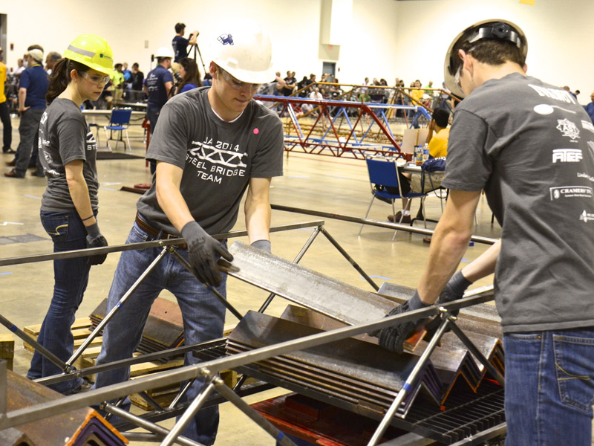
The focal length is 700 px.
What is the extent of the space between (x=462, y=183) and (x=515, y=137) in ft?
0.60

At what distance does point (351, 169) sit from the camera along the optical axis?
49.8 ft

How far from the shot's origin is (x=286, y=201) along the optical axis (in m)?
10.2

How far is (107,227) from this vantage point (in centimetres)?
754

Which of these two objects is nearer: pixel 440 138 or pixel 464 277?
pixel 464 277

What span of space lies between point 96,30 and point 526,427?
27.9 m

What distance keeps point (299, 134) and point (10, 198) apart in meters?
7.05

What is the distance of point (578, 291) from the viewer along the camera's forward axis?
1.83 m

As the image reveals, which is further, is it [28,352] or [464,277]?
[28,352]

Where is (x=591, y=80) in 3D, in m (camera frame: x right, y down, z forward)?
(13.78, -6.66, 32.60)

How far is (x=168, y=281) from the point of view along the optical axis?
9.53ft

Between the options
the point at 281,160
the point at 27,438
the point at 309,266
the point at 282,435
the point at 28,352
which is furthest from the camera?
the point at 309,266

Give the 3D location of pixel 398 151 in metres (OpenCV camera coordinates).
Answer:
(1.74, -1.23, 12.02)

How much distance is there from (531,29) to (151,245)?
116ft

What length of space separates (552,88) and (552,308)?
638mm

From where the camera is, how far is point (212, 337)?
2.97m

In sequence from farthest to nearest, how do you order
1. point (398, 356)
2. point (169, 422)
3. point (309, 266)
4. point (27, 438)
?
point (309, 266) > point (169, 422) > point (398, 356) > point (27, 438)

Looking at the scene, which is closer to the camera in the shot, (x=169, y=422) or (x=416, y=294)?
(x=416, y=294)

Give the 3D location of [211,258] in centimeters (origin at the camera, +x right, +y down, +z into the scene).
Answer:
(-29, 12, 236)

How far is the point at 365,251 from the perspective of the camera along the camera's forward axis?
294 inches

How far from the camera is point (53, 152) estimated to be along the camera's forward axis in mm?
3591

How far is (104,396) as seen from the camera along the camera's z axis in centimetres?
144

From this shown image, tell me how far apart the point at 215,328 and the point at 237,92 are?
3.26 feet
